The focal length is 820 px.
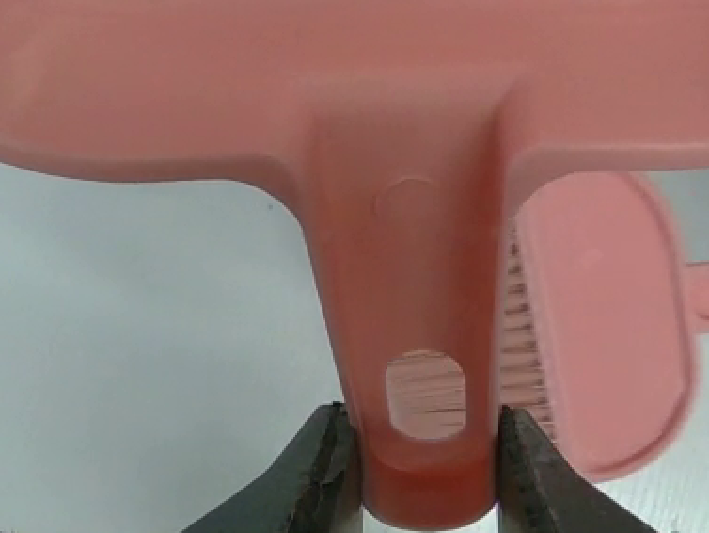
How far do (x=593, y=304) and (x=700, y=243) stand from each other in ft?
0.430

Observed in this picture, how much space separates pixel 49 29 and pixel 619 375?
209 mm

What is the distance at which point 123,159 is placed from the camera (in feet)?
0.331

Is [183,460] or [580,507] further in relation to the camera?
[183,460]

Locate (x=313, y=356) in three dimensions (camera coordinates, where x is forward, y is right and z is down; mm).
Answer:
(358, -17, 41)

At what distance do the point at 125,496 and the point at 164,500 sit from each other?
0.017 meters

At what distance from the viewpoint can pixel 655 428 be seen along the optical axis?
0.857 ft

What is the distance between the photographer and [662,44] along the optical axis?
0.102 meters

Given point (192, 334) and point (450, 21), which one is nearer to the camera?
point (450, 21)

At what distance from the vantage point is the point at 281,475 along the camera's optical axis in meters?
0.105

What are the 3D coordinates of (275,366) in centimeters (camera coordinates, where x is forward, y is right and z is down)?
(35.8, -3.3, 4.5)

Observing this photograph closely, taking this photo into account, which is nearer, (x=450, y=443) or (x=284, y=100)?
(x=284, y=100)

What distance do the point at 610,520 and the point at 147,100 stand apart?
0.075 metres

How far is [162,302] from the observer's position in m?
0.367

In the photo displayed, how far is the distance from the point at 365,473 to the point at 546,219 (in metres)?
0.157

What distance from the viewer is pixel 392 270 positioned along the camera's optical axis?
106 millimetres

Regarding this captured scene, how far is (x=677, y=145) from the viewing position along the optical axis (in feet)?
0.303

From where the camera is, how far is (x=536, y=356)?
0.272m

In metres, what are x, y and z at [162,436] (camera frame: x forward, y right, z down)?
(0.353, -0.080, 0.074)

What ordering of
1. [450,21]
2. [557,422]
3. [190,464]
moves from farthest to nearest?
[190,464], [557,422], [450,21]

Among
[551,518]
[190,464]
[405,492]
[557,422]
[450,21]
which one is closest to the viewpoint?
[551,518]

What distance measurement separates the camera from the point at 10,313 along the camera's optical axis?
36.8 cm
